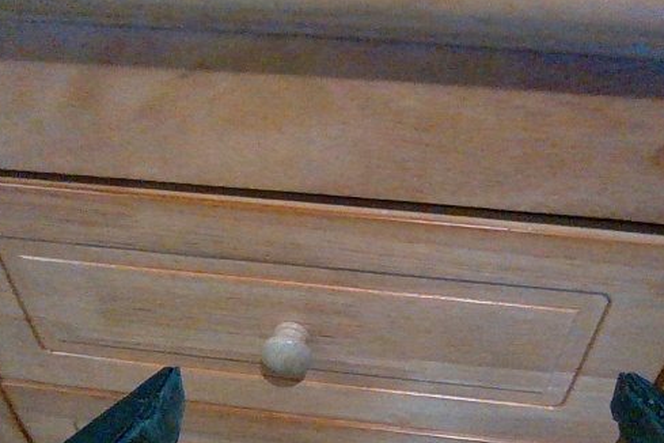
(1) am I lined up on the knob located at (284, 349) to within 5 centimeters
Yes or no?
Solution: no
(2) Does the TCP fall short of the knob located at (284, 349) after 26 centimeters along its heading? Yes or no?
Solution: no
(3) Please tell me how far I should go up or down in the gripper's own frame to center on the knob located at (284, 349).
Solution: down: 9.9 centimeters
